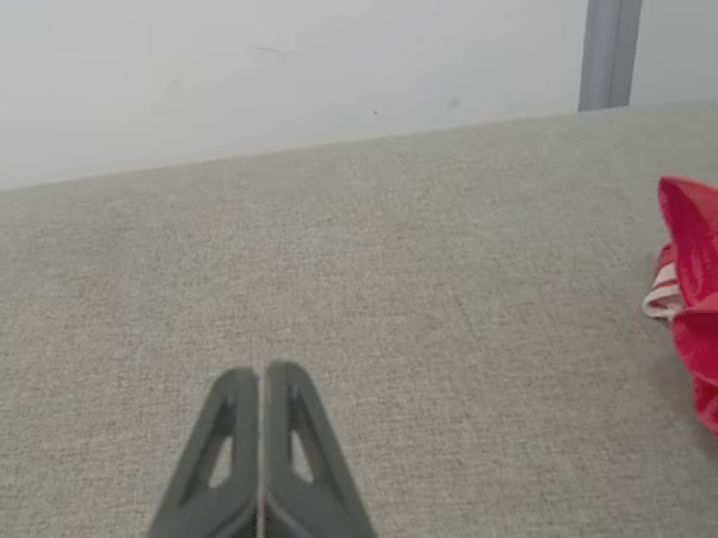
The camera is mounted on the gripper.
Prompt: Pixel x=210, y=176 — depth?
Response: 42.8 centimeters.

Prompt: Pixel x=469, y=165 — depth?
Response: 40.7 centimeters.

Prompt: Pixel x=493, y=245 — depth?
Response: 33.5 centimeters.

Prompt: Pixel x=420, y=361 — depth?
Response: 27.5 centimeters.

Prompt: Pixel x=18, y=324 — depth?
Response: 31.6 centimeters.

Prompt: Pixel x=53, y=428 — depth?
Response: 26.1 centimeters.

